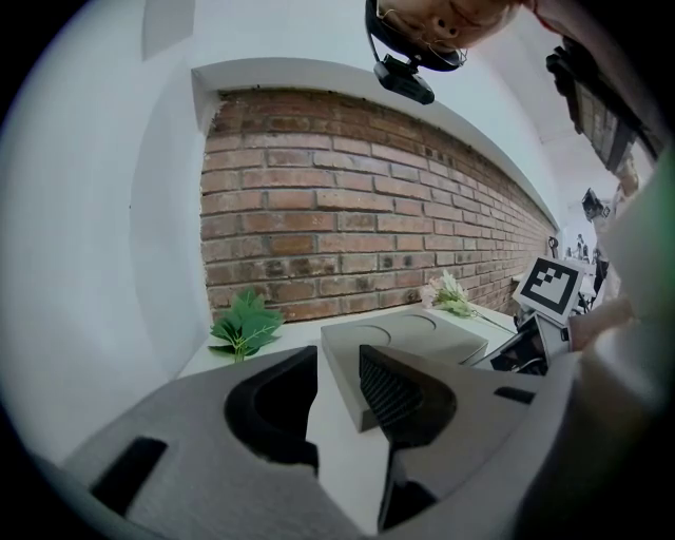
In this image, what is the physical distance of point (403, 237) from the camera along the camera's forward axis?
18.89 inches

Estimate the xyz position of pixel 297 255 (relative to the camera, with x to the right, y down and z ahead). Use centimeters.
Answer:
(-10.1, -3.6, 39.7)

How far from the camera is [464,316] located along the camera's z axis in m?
0.371

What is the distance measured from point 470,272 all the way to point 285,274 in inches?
30.53

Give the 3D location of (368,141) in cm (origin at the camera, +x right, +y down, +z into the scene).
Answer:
(9.6, -39.9, 41.4)

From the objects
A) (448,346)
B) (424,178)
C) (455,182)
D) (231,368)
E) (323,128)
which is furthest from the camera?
(455,182)

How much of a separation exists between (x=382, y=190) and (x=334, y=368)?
0.471m

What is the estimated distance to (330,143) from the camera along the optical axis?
1.262 ft

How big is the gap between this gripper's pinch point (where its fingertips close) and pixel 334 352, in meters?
0.128

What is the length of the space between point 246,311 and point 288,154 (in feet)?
1.312

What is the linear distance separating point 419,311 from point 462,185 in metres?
0.630

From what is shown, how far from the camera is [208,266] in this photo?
13.22 inches

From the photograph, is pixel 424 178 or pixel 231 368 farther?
pixel 424 178

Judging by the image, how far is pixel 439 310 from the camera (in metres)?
0.436

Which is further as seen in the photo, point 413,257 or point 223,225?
point 413,257

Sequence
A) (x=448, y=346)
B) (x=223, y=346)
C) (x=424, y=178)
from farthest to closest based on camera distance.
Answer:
(x=424, y=178) > (x=223, y=346) > (x=448, y=346)

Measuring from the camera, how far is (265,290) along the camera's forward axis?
0.382 meters

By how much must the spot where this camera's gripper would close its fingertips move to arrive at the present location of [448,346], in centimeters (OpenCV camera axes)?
(16.3, 6.5, 9.3)

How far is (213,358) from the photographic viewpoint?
242mm

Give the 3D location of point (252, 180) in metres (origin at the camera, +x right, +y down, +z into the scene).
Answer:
(-0.215, -0.225, 0.344)

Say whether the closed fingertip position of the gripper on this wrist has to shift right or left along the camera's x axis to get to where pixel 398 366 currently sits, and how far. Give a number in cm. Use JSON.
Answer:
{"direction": "right", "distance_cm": 2.2}

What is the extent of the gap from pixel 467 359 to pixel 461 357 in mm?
11

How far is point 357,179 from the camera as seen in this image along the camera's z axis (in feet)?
1.373

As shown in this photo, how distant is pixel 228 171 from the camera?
1.056 feet

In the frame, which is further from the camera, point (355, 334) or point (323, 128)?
point (323, 128)

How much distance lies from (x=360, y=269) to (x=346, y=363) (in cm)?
28.8

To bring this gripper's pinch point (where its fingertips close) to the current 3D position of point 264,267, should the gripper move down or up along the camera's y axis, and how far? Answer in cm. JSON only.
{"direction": "up", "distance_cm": 5.9}
